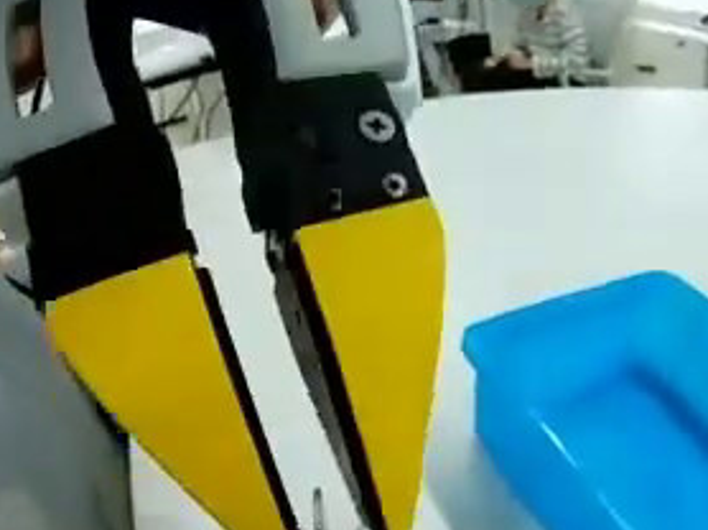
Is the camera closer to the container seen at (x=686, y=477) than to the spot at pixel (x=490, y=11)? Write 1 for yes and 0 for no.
1
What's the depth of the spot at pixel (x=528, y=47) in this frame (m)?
About 2.233 m.
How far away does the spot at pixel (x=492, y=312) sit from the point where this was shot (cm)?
About 30.4 cm.
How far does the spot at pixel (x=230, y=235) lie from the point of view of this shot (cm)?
About 42.8 cm.
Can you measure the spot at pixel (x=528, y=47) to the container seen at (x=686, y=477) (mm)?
About 2413 mm.
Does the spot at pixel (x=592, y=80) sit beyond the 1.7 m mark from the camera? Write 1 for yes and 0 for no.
1
